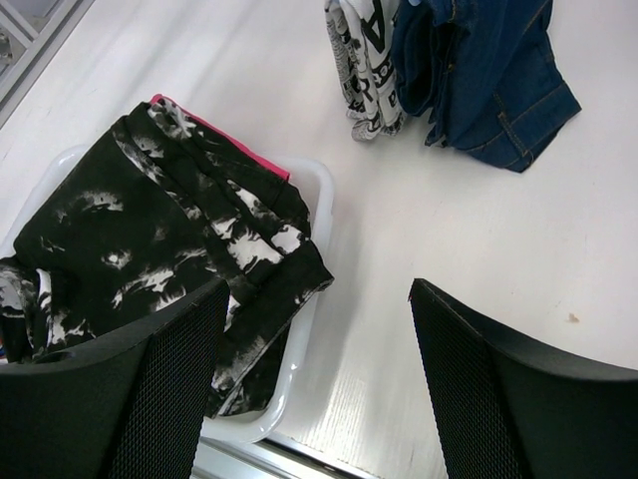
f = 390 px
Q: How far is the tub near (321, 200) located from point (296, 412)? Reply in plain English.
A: The distance of the tub near (321, 200) from point (296, 412) is about 21.7 cm.
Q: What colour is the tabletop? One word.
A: White
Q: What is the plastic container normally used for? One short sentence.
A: It is used for holding and storing things.
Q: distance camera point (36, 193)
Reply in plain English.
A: The depth of point (36, 193) is 43.7 cm.
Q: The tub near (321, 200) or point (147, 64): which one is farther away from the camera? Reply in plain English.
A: Depth comparison of the tub near (321, 200) and point (147, 64): the farther is point (147, 64).
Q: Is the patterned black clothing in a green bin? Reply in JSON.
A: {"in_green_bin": false, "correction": "The bin holding the patterned black clothing is white."}
